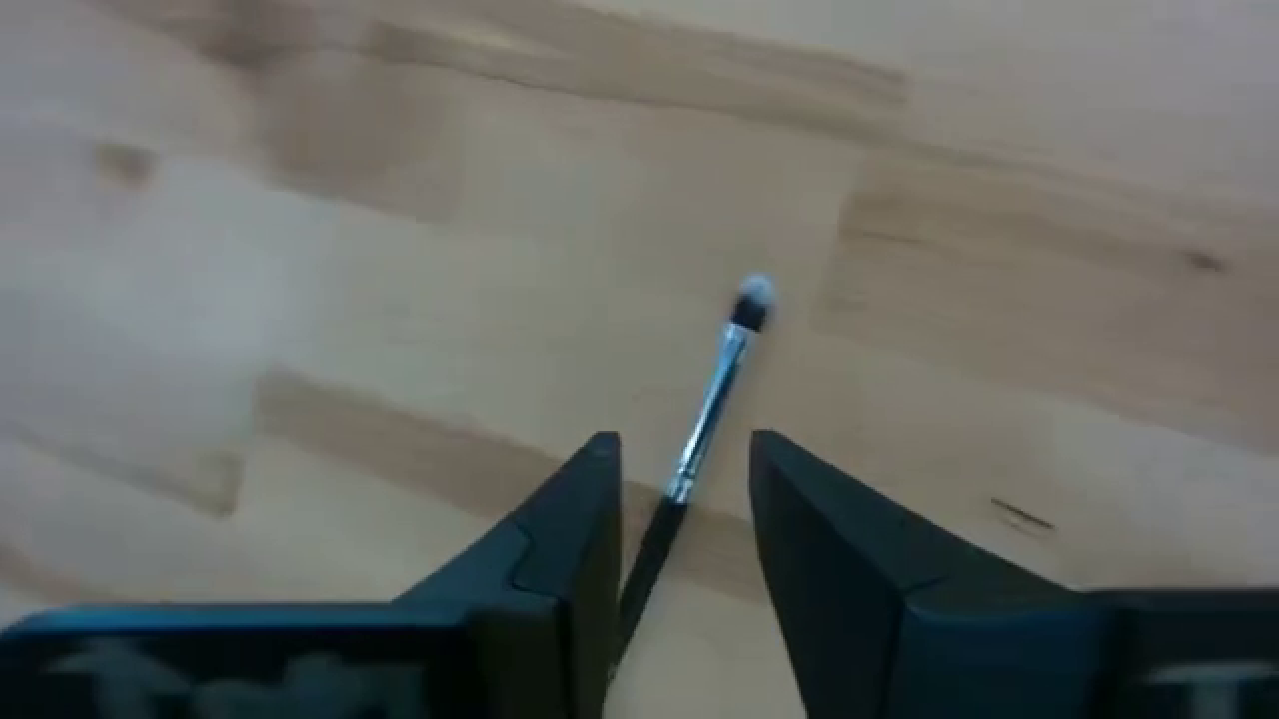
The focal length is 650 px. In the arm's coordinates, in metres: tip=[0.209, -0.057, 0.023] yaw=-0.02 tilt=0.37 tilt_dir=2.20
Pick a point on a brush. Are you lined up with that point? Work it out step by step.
Brush: at (714, 400)
Where the gripper would land: (720, 428)
Error right in the image ≈ -0.001 m
Error up in the image ≈ 0.006 m
Image right, in the arm's axes = (cos(yaw), sin(yaw)) = (cos(-0.02), sin(-0.02)) = (1.000, -0.020)
Image up, in the arm's axes = (-sin(yaw), cos(yaw)) = (0.020, 1.000)
Move = error right × image right + error up × image up = -0.001 × (1.000, -0.020) + 0.006 × (0.020, 1.000) = (-0.001, 0.006) m
Target = tip + move = (0.209, -0.057) + (-0.001, 0.006) = (0.208, -0.051) m
Length of the move = √((-0.001)² + 0.006²) = 0.006 m
Lined up (within 0.02 m)? 0.006 < 0.02, so yes
